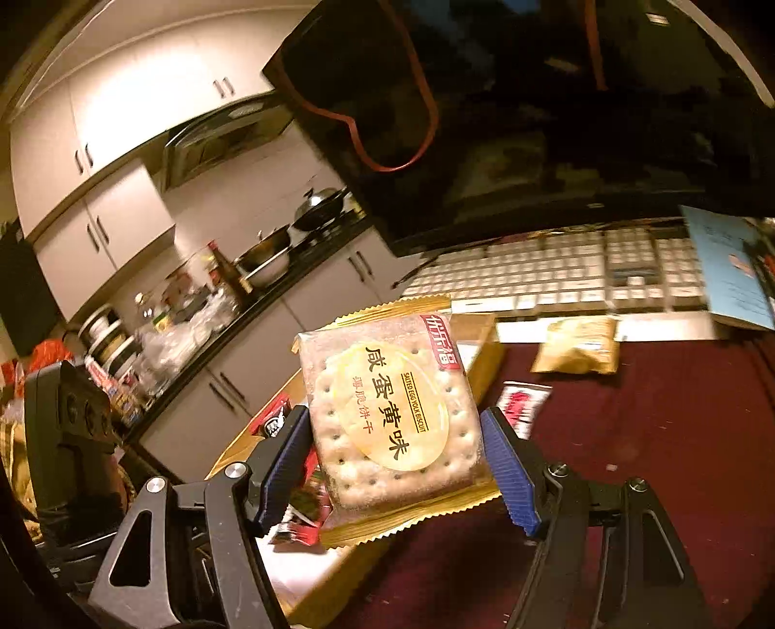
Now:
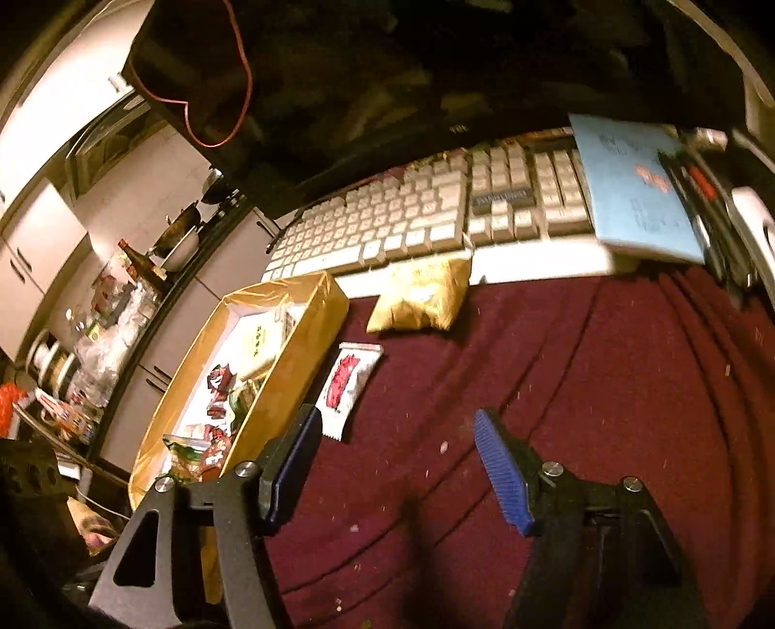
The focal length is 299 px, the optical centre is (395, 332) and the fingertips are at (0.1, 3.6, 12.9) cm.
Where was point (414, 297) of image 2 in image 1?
[585, 346]
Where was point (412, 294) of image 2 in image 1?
[582, 344]
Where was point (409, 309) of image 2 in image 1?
[579, 356]
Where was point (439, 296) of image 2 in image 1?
[606, 348]
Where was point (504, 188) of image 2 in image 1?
[637, 265]
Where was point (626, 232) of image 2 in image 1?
[729, 309]
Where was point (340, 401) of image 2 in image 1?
[517, 429]
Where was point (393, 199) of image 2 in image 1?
[539, 260]
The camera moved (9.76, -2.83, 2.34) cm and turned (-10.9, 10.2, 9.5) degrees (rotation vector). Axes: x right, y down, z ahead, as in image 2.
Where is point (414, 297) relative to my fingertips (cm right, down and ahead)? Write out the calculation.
Same point in image 1: (585, 346)
Lens distortion: too large to triangulate
Estimated depth ≈ 19.9 cm
Right of the camera = (x − centre x) × depth / focal length = (414 − 395) × 19.9 / 299 = 1.3 cm
Down from the camera = (y − centre y) × depth / focal length = (297 − 332) × 19.9 / 299 = -2.3 cm
From the fingertips = (right, down, depth) − fingertips = (1.3, -2.3, 19.9) − (0.1, 3.6, 12.9) = (1.2, -5.9, 7.0) cm
Would closing now pinch that exact spot? no
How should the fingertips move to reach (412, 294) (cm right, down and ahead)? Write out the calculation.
Same point in image 1: (582, 344)
Lens distortion: too large to triangulate
Estimated depth ≈ 20.2 cm
Right of the camera = (x − centre x) × depth / focal length = (412 − 395) × 20.2 / 299 = 1.1 cm
Down from the camera = (y − centre y) × depth / focal length = (294 − 332) × 20.2 / 299 = -2.6 cm
From the fingertips = (right, down, depth) − fingertips = (1.1, -2.6, 20.2) − (0.1, 3.6, 12.9) = (1.0, -6.2, 7.3) cm
Would closing now pinch that exact spot? no
